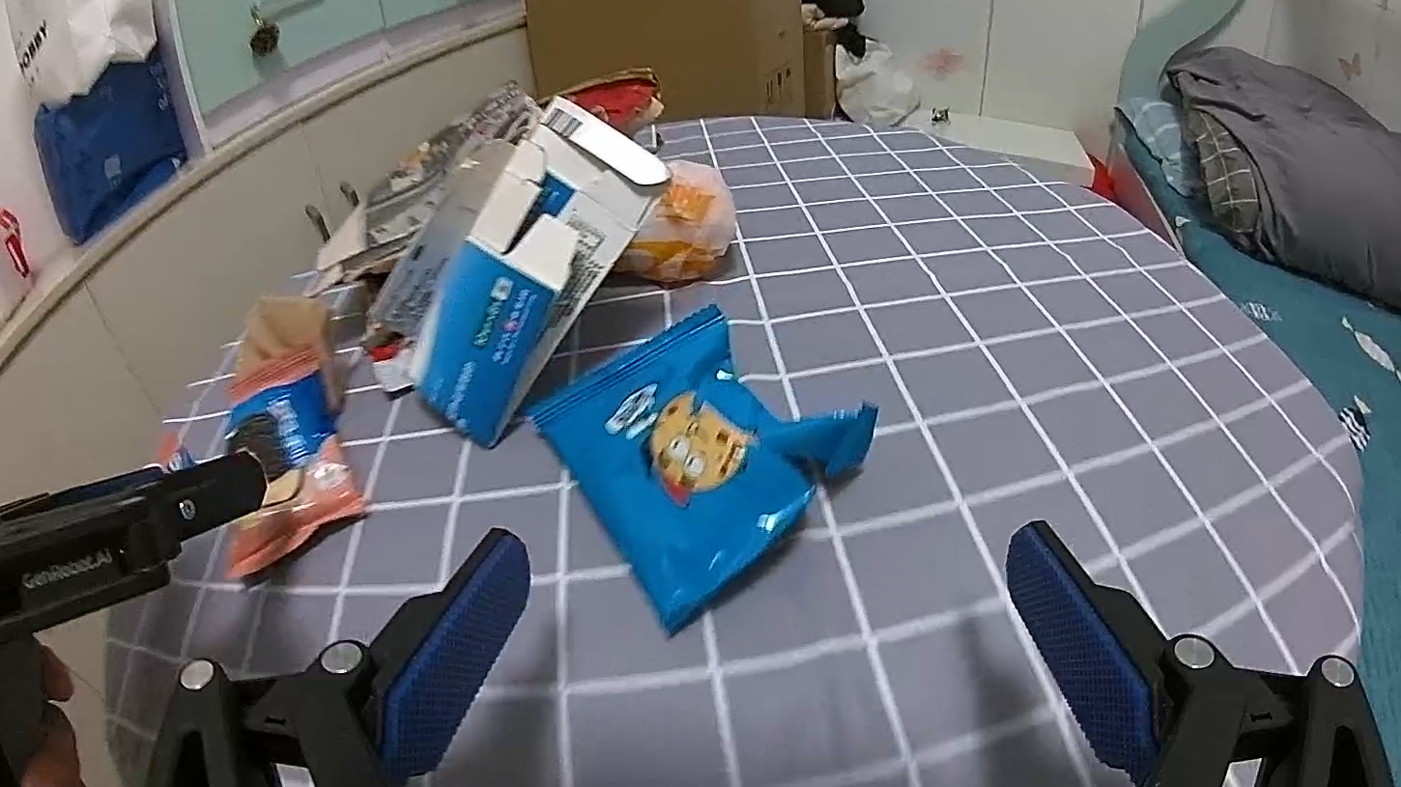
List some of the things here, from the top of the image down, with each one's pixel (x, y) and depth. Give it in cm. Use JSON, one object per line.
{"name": "brown cardboard box", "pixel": [819, 44], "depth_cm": 120.0}
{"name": "white plastic bag", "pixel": [872, 92], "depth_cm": 131.1}
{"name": "red snack bag", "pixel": [629, 100], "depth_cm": 25.6}
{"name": "blue and white box", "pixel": [569, 200], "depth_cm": 19.0}
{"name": "orange plastic bread bag", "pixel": [692, 226], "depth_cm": 24.1}
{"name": "red snack bag", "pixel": [281, 414], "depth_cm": 17.3}
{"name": "blue snack bag", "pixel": [690, 475], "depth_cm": 14.8}

